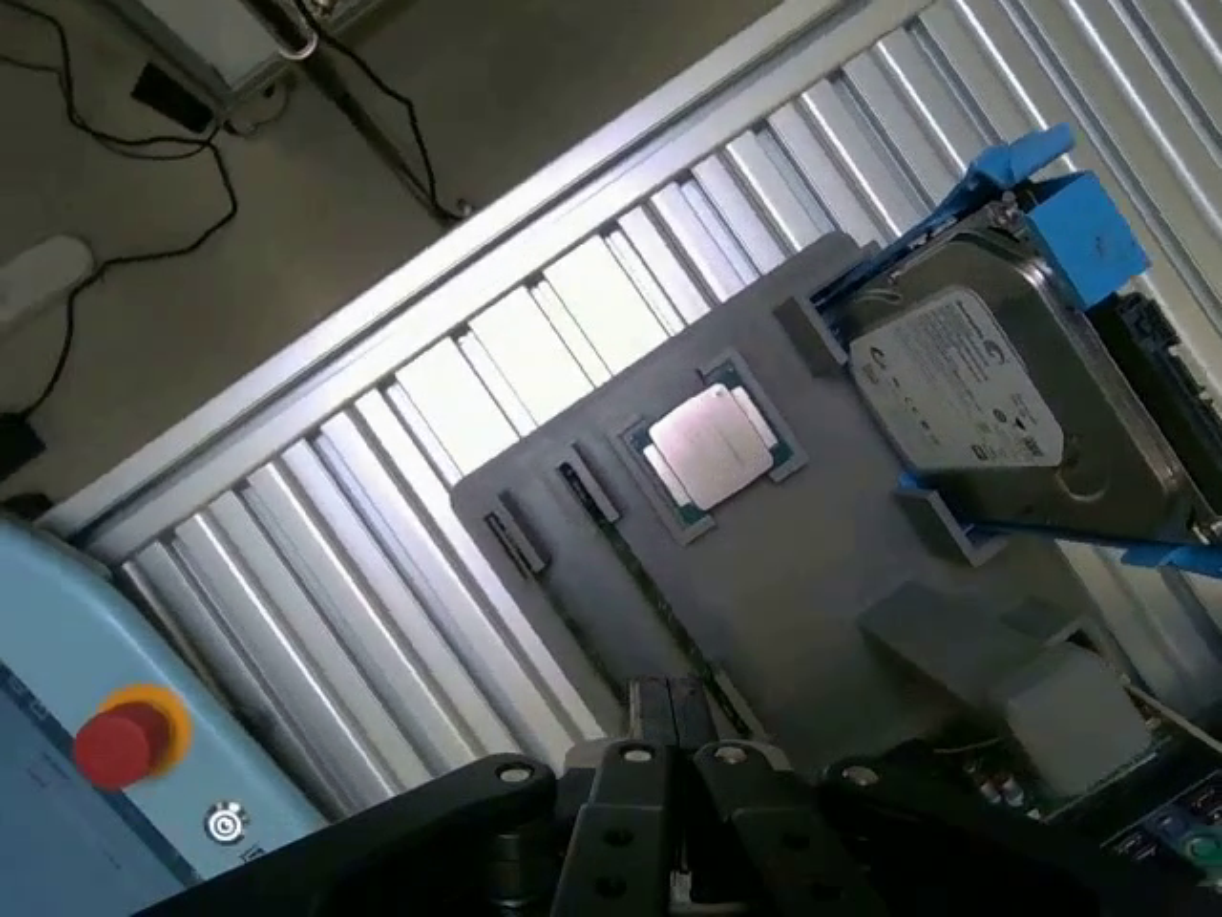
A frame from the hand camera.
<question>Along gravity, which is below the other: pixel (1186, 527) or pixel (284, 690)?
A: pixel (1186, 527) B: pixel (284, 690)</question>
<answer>B</answer>
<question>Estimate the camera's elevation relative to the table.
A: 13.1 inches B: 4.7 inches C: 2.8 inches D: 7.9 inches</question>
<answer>A</answer>
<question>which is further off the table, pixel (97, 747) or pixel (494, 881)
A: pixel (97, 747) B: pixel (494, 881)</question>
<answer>B</answer>
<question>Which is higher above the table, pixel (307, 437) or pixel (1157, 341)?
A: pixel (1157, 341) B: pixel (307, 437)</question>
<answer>A</answer>
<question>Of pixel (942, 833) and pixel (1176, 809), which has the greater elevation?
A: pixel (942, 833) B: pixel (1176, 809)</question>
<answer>A</answer>
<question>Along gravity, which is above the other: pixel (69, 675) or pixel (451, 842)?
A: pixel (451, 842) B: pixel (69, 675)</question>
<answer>A</answer>
